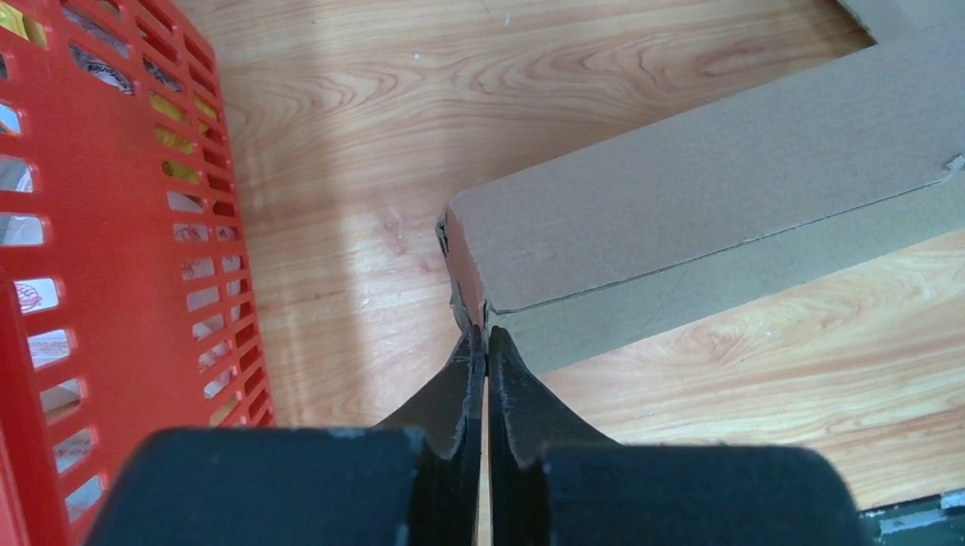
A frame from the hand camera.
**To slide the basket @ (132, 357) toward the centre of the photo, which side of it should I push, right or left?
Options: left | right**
left

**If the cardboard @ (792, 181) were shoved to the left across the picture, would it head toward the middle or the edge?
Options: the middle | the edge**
the middle

